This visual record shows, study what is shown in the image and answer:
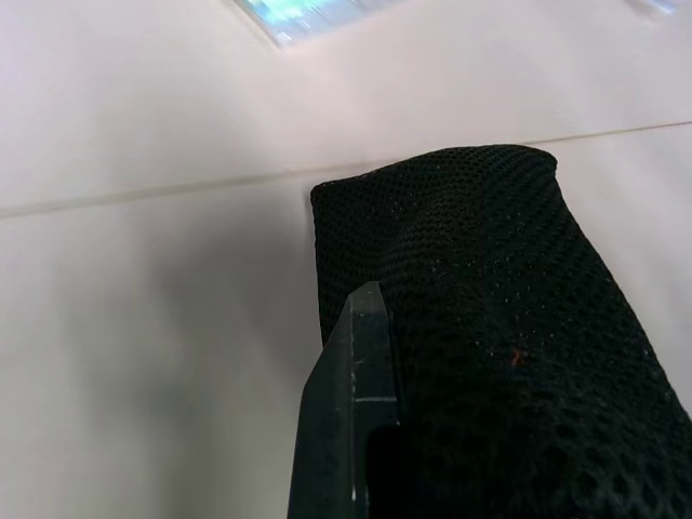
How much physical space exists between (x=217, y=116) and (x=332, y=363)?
0.166 m

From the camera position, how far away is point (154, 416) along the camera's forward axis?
0.445ft

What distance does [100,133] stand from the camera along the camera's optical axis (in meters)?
0.178

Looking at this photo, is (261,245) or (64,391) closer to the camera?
(64,391)

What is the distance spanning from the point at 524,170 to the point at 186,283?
0.126 metres

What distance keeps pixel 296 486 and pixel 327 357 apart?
21 millimetres

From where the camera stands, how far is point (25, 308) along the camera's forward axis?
0.139 metres

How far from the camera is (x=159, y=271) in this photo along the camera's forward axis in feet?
0.519

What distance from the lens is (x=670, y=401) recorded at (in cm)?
9.6

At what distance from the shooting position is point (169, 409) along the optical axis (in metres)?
0.138

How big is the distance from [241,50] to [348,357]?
0.209 metres

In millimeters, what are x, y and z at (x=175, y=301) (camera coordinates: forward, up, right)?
(155, -15, -63)

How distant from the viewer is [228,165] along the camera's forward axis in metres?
0.189

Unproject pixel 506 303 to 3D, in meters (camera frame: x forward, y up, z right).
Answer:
(0.095, -0.010, 0.035)

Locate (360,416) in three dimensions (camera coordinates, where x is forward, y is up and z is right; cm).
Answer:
(5.9, -2.2, 0.2)

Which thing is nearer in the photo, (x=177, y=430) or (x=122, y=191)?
(x=177, y=430)

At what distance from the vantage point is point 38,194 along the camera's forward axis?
0.158 metres

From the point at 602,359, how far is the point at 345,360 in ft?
0.209

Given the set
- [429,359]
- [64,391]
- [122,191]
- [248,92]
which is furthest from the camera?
[248,92]

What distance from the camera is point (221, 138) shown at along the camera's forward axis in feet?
0.639

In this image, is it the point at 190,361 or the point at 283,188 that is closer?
the point at 190,361

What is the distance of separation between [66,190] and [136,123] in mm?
43

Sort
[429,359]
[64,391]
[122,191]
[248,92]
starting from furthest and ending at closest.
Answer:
[248,92], [122,191], [64,391], [429,359]
